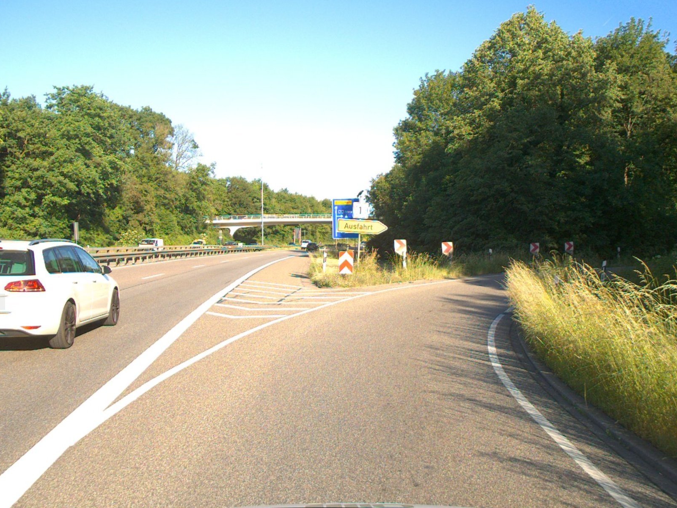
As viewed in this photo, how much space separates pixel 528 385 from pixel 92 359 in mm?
5480

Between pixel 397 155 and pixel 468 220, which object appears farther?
pixel 397 155

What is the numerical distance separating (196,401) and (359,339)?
5.10 metres

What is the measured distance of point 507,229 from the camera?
4781 cm

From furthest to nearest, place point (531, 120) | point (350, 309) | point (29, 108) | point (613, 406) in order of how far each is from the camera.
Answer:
1. point (29, 108)
2. point (531, 120)
3. point (350, 309)
4. point (613, 406)

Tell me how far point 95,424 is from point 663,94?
5316 cm

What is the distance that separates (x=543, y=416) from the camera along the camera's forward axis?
21.9 feet

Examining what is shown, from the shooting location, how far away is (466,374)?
29.2 feet

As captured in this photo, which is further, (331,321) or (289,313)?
(289,313)

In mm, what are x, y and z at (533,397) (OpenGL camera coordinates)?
(2154, -1506, -7607)

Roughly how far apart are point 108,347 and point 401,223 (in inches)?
2013

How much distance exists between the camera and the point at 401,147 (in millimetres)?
72804

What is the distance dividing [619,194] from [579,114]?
20.1 ft

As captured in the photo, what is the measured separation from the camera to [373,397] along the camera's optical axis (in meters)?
7.19

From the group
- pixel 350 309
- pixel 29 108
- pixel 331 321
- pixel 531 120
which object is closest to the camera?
pixel 331 321

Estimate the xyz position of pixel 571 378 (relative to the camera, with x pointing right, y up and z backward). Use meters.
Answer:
(2.75, -1.40, -8.13)

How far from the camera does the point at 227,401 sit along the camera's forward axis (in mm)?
6701

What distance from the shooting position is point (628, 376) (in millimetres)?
5914

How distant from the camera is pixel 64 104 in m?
75.5

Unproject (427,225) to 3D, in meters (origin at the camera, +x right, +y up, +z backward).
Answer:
(7.18, 2.16, -54.98)

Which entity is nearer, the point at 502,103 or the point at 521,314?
the point at 521,314

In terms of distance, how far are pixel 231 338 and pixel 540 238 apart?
38.0 metres

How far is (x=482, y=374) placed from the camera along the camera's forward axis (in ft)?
28.7
